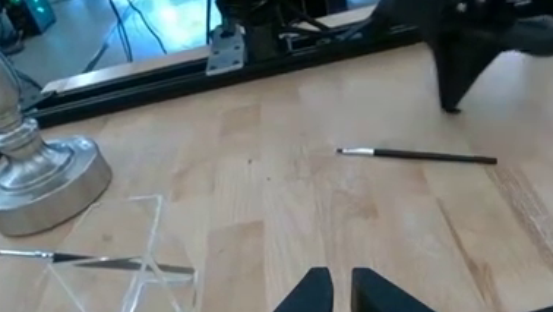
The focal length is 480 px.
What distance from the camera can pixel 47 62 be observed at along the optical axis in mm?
3685

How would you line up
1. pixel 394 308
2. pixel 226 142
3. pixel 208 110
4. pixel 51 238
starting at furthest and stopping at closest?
pixel 208 110, pixel 226 142, pixel 51 238, pixel 394 308

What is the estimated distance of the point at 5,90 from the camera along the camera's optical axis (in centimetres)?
43.8

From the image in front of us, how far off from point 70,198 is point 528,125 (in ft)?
1.430

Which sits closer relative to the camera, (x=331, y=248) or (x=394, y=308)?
(x=394, y=308)

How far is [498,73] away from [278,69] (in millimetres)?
264

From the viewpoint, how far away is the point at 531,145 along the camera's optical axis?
39.9 centimetres

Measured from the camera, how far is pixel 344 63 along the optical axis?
61.4cm

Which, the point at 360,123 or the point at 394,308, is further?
the point at 360,123

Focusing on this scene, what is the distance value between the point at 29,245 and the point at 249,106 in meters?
0.279

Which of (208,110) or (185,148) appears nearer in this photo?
(185,148)

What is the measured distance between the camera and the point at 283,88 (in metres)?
0.594

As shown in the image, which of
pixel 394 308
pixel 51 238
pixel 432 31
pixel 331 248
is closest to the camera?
pixel 394 308

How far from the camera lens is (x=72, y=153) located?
19.87 inches

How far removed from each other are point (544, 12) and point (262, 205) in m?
0.452

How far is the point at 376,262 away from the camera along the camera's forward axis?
0.331 m

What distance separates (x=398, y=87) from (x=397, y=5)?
0.517ft

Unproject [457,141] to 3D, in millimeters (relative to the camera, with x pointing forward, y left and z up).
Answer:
(428, -164, 13)

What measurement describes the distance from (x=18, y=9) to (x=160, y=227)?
455.3cm

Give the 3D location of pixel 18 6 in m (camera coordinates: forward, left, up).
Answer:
(4.228, 2.204, 1.264)

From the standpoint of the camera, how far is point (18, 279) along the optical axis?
0.408 meters

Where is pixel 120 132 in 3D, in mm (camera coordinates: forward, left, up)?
(599, 193, 28)

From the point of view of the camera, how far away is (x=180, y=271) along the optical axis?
1.201 feet
